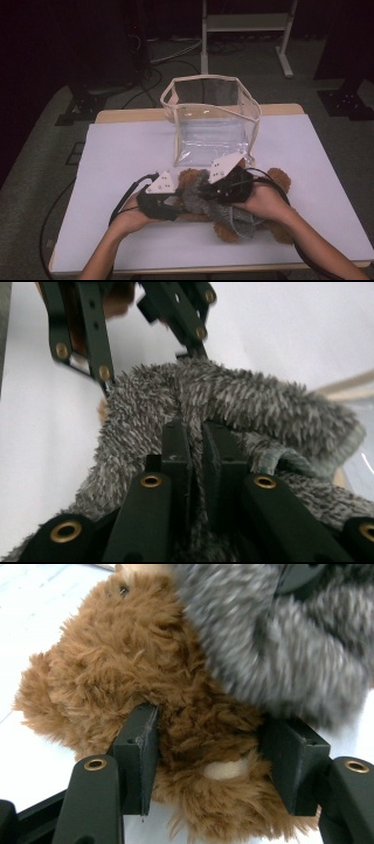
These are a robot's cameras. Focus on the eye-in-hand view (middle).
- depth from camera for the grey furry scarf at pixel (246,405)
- 9.8 cm
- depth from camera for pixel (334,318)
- 34.8 cm
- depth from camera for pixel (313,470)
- 9.5 cm
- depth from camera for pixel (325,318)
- 34.5 cm
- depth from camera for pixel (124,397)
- 11.3 cm
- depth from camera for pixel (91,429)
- 21.9 cm
